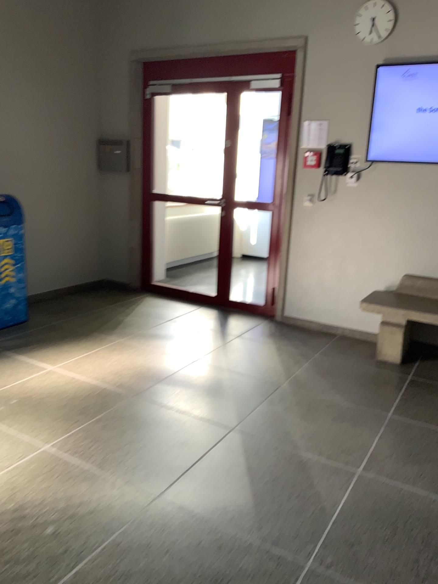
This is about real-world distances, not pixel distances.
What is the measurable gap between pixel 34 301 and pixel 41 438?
2.53m

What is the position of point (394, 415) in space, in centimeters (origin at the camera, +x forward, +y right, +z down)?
(292, 104, 74)

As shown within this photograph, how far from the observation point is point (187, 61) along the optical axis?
4691 mm

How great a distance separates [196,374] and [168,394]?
37 centimetres

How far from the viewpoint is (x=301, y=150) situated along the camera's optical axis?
4.23m

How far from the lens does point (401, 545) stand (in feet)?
6.24

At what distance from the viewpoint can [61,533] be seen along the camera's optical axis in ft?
6.21

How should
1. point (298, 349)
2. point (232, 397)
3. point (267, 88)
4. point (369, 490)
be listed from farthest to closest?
point (267, 88), point (298, 349), point (232, 397), point (369, 490)

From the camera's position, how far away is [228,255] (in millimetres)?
4848

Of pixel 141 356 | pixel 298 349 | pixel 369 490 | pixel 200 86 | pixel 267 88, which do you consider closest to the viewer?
pixel 369 490

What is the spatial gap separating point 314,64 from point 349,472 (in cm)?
323

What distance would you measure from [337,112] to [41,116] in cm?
282

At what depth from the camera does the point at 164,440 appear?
8.36ft

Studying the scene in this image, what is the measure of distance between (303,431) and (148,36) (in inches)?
165

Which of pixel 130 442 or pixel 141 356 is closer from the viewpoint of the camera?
pixel 130 442

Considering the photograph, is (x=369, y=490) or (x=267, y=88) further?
(x=267, y=88)

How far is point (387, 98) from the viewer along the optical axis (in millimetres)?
3738

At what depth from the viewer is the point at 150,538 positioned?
1884 millimetres

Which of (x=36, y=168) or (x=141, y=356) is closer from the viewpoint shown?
(x=141, y=356)

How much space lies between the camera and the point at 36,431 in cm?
258

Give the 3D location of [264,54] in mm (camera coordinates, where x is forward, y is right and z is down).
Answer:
(4258, 389, -2048)

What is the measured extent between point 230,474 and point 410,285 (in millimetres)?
2291

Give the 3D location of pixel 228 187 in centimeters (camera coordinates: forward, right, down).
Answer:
(471, 8, -99)
